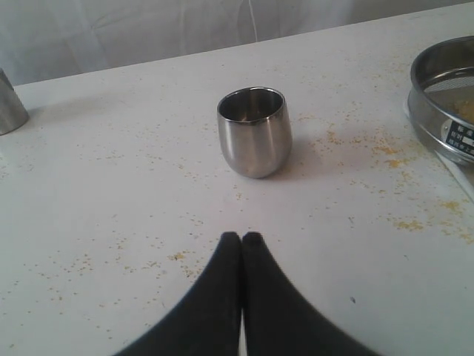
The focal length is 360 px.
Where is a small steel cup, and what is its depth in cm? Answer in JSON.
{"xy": [267, 135], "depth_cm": 33.4}
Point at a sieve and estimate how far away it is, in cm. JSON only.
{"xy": [441, 93], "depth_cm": 43.6}
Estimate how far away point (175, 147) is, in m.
0.45
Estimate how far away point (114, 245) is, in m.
0.33
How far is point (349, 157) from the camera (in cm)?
37.9
